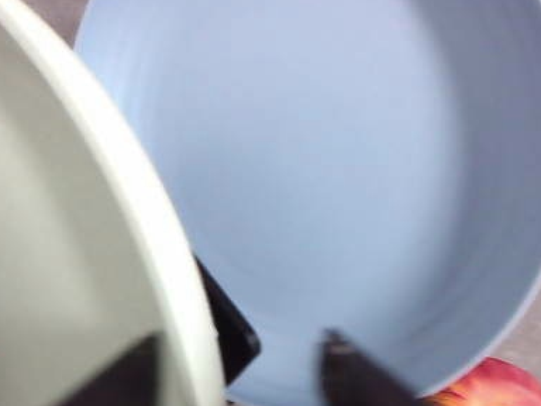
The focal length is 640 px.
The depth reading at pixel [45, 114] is 5.5 inches.
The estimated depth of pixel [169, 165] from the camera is 10.8 inches.
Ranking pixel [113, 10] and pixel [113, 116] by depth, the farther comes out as pixel [113, 10].
